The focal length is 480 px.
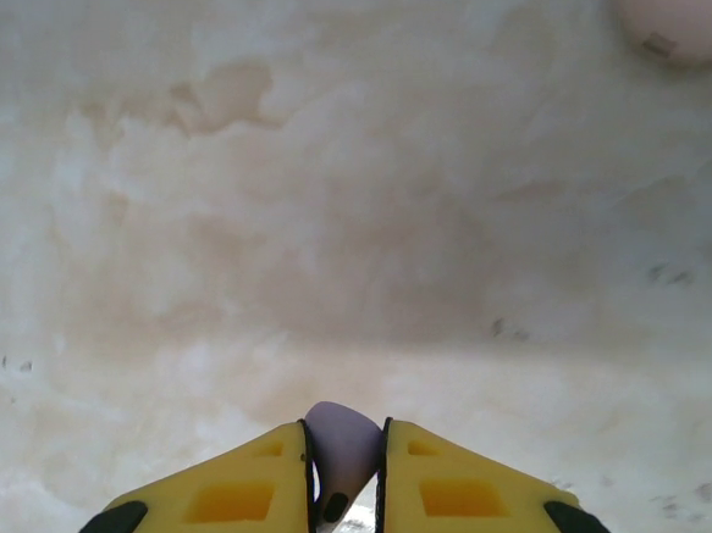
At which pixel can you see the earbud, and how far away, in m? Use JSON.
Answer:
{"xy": [342, 440], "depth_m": 0.085}

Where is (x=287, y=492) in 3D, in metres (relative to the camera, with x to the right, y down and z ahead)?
(-0.009, 0.031, 0.066)

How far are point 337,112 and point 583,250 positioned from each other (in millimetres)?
95

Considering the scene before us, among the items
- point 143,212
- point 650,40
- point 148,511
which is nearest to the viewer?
point 148,511

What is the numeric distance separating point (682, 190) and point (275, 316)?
14.1 cm

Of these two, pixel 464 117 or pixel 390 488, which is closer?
pixel 390 488

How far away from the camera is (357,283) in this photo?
0.17 meters

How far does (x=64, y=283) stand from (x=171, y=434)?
7.1 cm

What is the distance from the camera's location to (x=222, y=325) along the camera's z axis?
0.17 meters

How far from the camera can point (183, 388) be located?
0.17 metres

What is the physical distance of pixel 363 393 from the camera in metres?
0.17

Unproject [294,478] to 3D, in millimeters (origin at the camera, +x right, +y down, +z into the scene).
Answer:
(-9, 31, 69)

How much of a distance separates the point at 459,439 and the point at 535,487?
99 millimetres

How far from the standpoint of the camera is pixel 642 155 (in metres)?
0.16

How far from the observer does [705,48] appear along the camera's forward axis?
0.472 feet

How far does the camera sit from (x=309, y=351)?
16.8cm

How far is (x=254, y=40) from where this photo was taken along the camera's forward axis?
17.4 cm

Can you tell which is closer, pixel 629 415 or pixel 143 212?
pixel 629 415
